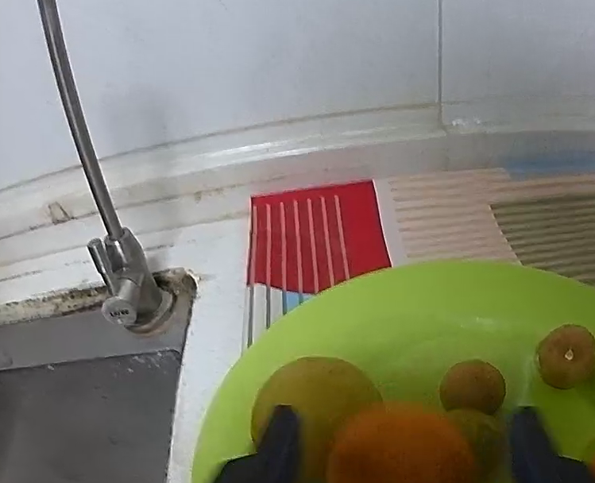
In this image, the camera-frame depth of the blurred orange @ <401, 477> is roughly 9.7 cm.
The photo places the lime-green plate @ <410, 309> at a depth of 23.9 cm.
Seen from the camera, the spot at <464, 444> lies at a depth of 10.1 cm.
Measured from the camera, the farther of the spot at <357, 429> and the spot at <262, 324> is the spot at <262, 324>.
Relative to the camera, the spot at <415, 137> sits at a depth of 34.4 cm.
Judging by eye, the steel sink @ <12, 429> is 26.3 cm from the camera.
